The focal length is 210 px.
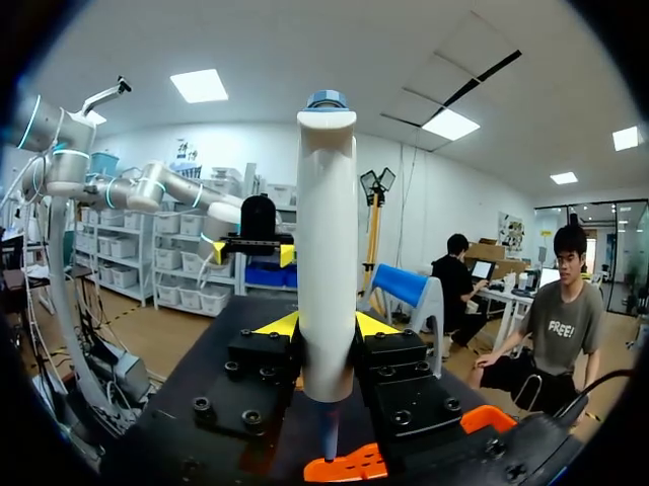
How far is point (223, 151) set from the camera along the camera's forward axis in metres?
2.517

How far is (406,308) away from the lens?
2922 mm

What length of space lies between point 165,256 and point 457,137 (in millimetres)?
4013

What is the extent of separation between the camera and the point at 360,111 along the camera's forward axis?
2284 millimetres

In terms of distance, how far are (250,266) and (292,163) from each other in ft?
4.667

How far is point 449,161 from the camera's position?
3.143 meters

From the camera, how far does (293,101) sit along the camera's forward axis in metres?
2.142

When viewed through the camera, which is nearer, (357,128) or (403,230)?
(357,128)

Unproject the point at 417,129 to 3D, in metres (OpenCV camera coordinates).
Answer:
(1.202, -1.467, 2.465)

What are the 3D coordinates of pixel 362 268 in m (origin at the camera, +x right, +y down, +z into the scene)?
(0.453, 0.426, 2.825)

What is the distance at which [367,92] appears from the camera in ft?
6.132

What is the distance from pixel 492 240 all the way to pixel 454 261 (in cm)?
248.6

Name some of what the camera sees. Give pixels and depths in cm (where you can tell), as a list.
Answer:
- pipette (327, 254): 8.0 cm
- bin (350, 469)

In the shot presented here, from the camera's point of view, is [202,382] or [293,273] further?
[293,273]

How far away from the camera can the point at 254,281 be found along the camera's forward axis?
6.823ft

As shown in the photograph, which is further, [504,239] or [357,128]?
[504,239]

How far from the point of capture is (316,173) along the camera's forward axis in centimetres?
7.7

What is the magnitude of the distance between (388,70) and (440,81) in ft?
1.689
